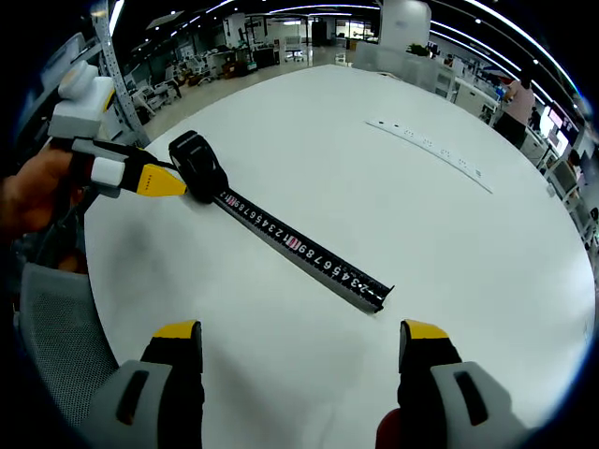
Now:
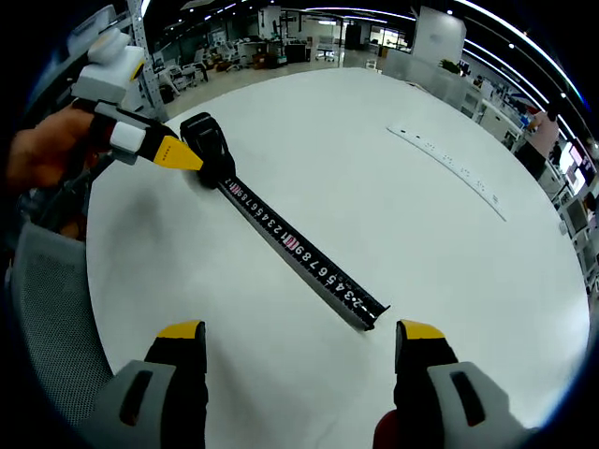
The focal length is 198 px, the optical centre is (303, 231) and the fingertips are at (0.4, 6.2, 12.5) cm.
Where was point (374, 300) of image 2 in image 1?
[379, 283]
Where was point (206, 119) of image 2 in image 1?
[193, 137]
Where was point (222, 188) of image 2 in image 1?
[218, 201]
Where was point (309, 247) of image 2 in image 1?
[311, 244]
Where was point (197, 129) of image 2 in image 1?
[187, 148]
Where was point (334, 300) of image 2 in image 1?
[342, 289]
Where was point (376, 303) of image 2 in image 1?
[381, 286]
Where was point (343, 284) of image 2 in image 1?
[348, 274]
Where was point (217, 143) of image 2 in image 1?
[208, 159]
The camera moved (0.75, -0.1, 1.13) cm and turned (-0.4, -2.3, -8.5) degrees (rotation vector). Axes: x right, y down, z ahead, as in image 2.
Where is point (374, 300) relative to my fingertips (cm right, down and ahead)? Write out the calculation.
In image 1: (379, 283)
Lens distortion: small
Corrected for the turn = (379, 283) rotated by (0.4, 2.3, 8.5) degrees = (379, 294)
Shift in y = 294 - 300 = -6 px, too small to triangulate
Depth ≈ 15.1 cm
Right of the camera ≈ 5.9 cm
Down from the camera ≈ 5.7 cm
From the fingertips = (right, down, depth) - fingertips = (5.9, 5.7, 15.1) - (0.4, 6.2, 12.5) = (5.5, -0.5, 2.6) cm
Is that point where the fingertips would close? no
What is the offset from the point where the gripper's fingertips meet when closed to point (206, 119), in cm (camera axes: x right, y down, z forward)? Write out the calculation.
In image 1: (193, 137)
Lens distortion: too large to triangulate
Depth ≈ 18.7 cm
Right of the camera ≈ -11.5 cm
Down from the camera ≈ -13.3 cm
From the fingertips = (right, down, depth) - fingertips = (-11.5, -13.3, 18.7) - (0.4, 6.2, 12.5) = (-11.9, -19.5, 6.2) cm
Is that point where the fingertips would close? no
